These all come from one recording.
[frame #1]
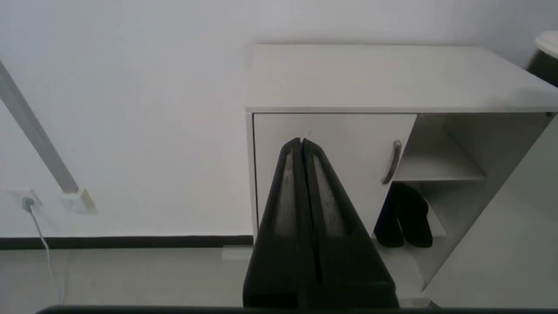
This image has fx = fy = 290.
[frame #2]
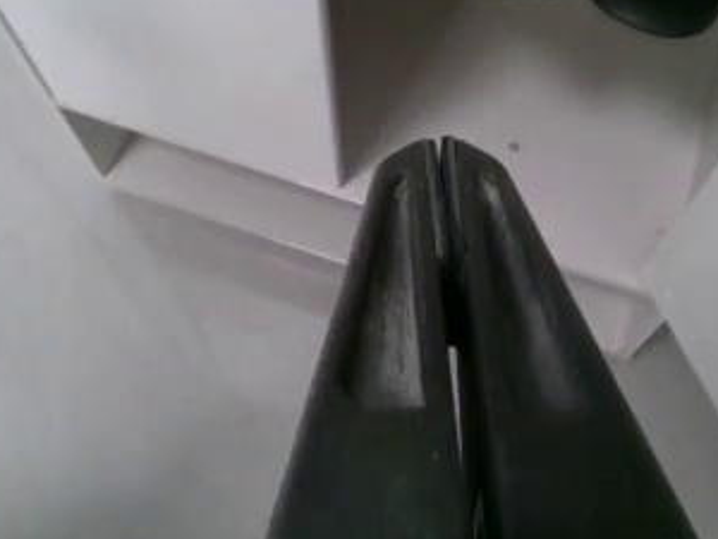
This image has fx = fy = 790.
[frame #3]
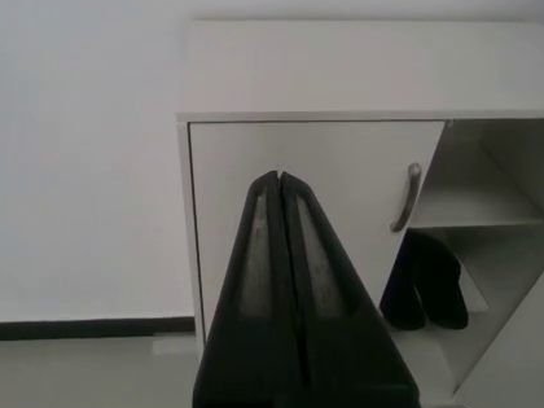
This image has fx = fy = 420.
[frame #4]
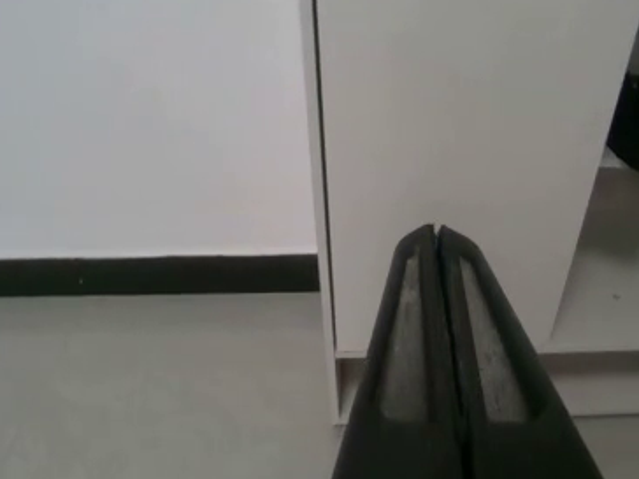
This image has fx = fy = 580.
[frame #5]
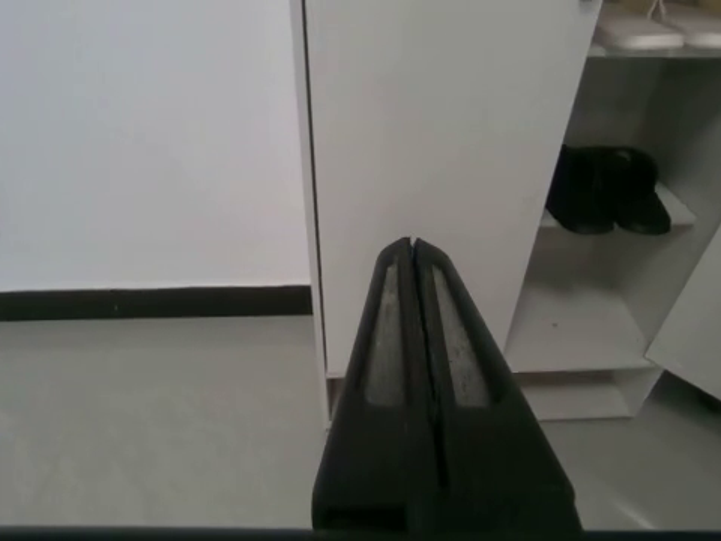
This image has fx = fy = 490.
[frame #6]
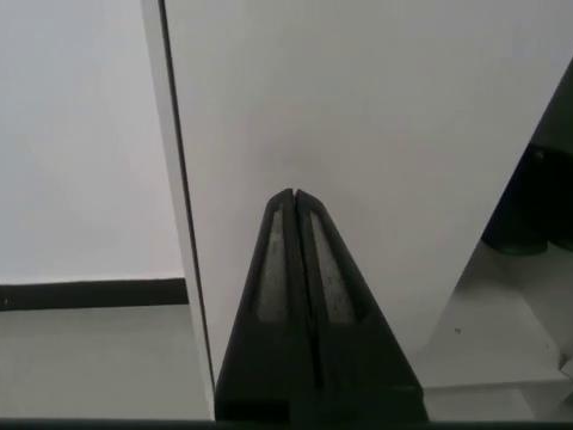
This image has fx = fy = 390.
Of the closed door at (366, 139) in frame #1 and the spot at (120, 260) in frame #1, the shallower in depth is the closed door at (366, 139) in frame #1.
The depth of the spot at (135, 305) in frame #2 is 31.9 inches.
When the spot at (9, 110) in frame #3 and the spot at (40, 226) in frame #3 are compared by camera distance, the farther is the spot at (40, 226) in frame #3.
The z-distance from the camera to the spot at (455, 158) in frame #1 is 26.2 inches.
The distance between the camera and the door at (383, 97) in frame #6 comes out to 9.6 inches.
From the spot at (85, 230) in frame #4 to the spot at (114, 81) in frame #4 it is 9.7 inches.
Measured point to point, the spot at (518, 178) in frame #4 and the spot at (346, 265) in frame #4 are 7.1 inches apart.
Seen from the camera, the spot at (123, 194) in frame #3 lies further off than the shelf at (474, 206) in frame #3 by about 4.9 inches.
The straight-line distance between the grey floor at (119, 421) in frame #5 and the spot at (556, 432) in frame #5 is 28.8 inches.
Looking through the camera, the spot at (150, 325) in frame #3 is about 40.1 inches away.
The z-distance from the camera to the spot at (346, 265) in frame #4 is 22.0 inches.
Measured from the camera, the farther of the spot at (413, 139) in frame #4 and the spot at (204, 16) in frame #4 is the spot at (204, 16) in frame #4.
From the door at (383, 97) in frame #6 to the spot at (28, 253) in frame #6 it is 25.9 inches.
